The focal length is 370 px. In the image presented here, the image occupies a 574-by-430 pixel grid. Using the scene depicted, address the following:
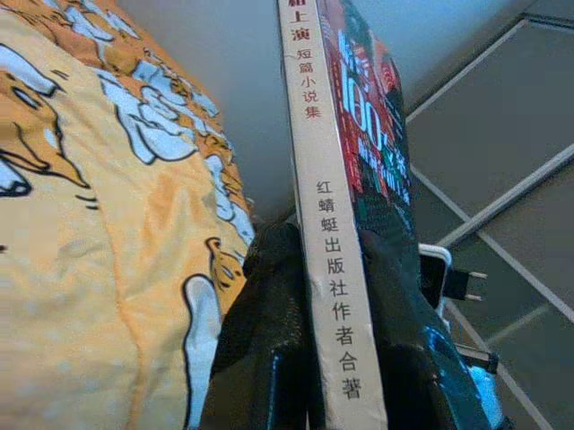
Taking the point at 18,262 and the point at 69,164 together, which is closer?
the point at 18,262

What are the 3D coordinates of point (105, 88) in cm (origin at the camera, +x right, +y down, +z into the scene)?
(-30.7, -21.7, 61.2)

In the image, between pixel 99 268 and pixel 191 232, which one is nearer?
pixel 99 268

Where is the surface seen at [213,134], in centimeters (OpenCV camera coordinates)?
(-21.0, -23.2, 103.1)

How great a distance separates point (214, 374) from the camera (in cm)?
6.2

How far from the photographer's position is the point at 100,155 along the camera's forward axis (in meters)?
0.475

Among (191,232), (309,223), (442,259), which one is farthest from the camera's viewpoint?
(191,232)

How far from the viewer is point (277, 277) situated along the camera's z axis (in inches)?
2.82

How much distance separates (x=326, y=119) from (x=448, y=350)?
5.4 centimetres

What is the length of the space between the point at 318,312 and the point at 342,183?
2.7 centimetres

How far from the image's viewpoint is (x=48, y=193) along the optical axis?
36.9 cm

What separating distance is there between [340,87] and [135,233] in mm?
364

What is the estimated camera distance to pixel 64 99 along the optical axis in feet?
1.569

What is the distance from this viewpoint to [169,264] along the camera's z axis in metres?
0.429

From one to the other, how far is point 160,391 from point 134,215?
21.6 cm

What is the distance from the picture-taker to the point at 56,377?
0.261m

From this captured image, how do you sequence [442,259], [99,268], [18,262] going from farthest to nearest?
[99,268]
[18,262]
[442,259]

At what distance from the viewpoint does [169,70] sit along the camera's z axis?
3.777ft

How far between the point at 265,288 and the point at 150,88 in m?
0.948

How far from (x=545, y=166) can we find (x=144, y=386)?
1183mm

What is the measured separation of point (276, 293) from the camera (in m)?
0.068

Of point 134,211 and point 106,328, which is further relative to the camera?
point 134,211

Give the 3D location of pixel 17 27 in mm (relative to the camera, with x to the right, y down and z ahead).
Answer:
(-377, -266, 509)
